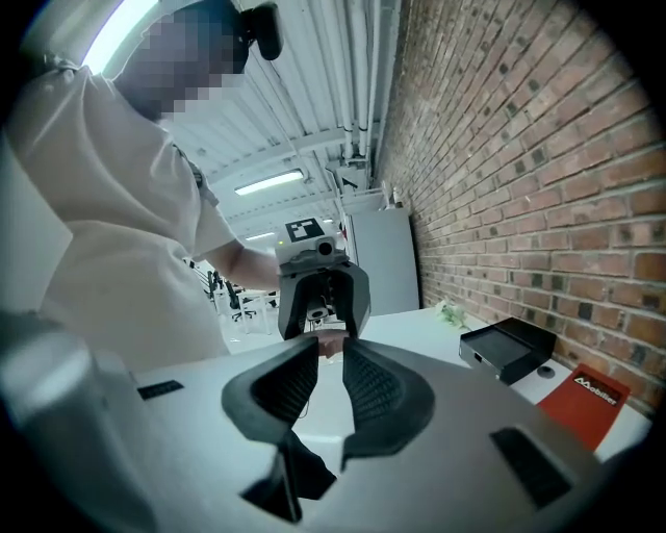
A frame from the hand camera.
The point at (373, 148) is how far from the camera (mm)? Its depth is about 2133 mm.
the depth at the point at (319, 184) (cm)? Estimated at 340.4 cm.
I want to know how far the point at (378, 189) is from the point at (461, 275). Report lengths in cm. That's roughly 150.6 cm.
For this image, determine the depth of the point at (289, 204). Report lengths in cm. About 371.9 cm.
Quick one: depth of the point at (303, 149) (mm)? Estimated at 1910 mm.
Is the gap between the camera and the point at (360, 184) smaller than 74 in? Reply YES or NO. NO
